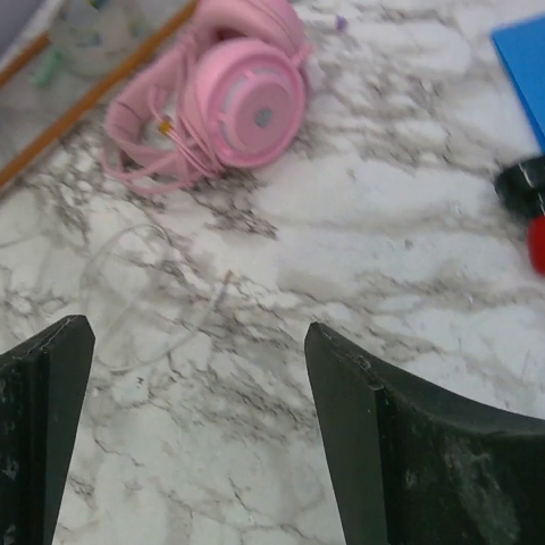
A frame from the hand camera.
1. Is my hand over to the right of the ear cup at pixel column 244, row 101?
No
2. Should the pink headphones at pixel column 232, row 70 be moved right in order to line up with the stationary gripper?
No
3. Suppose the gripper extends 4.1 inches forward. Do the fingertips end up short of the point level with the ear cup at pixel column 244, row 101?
Yes
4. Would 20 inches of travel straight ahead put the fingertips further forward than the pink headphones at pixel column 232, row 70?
Yes
